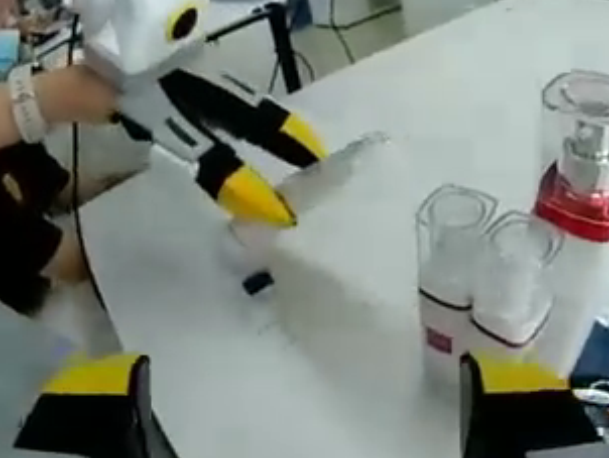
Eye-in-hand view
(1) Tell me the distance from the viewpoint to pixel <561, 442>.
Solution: 2.6 inches
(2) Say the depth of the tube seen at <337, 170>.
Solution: 9.5 inches
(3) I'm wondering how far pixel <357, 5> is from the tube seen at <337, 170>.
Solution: 143.0 inches
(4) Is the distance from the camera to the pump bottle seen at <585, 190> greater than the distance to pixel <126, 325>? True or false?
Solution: false
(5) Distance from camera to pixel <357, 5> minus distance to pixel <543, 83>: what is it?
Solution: 111.8 inches
